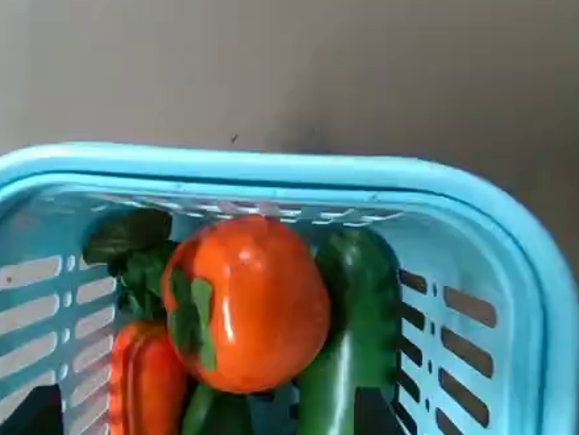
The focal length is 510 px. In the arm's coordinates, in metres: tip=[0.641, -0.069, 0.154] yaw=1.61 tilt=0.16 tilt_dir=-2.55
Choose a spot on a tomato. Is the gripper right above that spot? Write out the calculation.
Tomato: pixel (244, 306)
Going straight down, the gripper lands at: (233, 343)
Gap right in the picture: about 0.005 m
Gap up in the picture: about 0.017 m
Picture right, in the arm's axes = (cos(yaw), sin(yaw)) = (cos(1.61), sin(1.61)) = (-0.039, 0.999)
Picture up, in the arm's axes = (-sin(yaw), cos(yaw)) = (-0.999, -0.039)
Move = gap right * picture right + gap up * picture up = 0.005 * (-0.039, 0.999) + 0.017 * (-0.999, -0.039) = (-0.017, 0.004) m
Goal = tip + move = (0.641, -0.069) + (-0.017, 0.004) = (0.624, -0.065) m
Length of the move = sqrt((-0.017)^2 + 0.004^2) = 0.017 m
Lined up (within 0.02 m)? 0.017 < 0.02, so yes
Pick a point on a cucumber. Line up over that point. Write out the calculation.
Cucumber: pixel (337, 396)
Going straight down, the gripper lands at: (233, 343)
Gap right in the picture: about 0.048 m
Gap up in the picture: about -0.035 m
Picture right, in the arm's axes = (cos(yaw), sin(yaw)) = (cos(1.61), sin(1.61)) = (-0.039, 0.999)
Picture up, in the arm's axes = (-sin(yaw), cos(yaw)) = (-0.999, -0.039)
Move = gap right * picture right + gap up * picture up = 0.048 * (-0.039, 0.999) + (-0.035) * (-0.999, -0.039) = (0.033, 0.049) m
Goal = tip + move = (0.641, -0.069) + (0.033, 0.049) = (0.674, -0.020) m
Length of the move = sqrt(0.033^2 + 0.049^2) = 0.059 m
Already lined up (within 0.02 m)? 0.059 >= 0.02, so no
